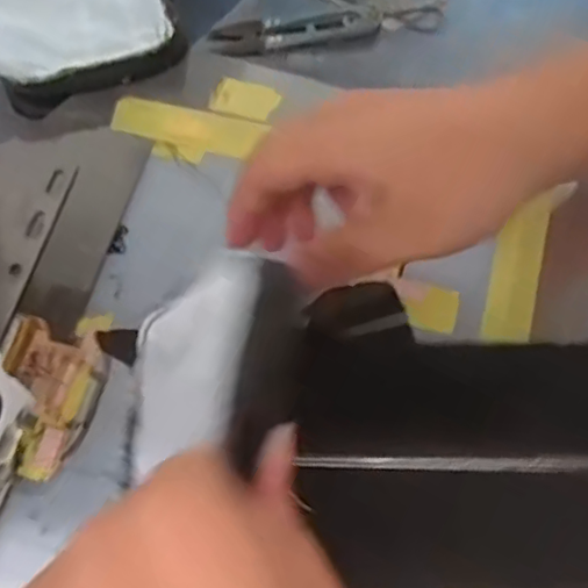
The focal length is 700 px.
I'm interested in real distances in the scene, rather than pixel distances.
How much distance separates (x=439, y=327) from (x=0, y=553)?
0.236 metres

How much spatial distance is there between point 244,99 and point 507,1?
0.578 ft

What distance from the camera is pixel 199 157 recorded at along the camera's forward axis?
0.409m

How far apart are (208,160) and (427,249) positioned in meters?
0.169

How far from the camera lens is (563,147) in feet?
0.943

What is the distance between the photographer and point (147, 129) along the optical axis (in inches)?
16.37

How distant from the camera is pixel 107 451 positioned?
0.312 metres

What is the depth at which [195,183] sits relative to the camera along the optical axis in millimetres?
399

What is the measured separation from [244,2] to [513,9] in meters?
0.179

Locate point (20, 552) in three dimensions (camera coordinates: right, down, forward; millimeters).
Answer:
(-127, 120, 330)

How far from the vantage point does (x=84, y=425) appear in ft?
1.149

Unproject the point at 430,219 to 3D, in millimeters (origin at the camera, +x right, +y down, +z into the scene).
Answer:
(56, -31, 283)

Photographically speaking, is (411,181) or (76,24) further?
(76,24)

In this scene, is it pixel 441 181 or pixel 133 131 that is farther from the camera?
pixel 133 131

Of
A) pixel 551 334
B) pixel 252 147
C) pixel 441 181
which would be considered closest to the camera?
pixel 441 181

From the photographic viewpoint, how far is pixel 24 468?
13.47 inches

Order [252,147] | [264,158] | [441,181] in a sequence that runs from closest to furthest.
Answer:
[441,181], [264,158], [252,147]

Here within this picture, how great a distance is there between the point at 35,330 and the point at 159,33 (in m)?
0.196

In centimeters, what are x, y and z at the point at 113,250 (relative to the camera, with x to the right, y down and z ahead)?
(-9.9, -2.4, 39.0)

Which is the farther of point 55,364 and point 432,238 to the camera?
point 55,364

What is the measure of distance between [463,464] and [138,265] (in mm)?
197

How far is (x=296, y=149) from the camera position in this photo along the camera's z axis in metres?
0.299

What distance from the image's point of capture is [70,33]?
0.440 m
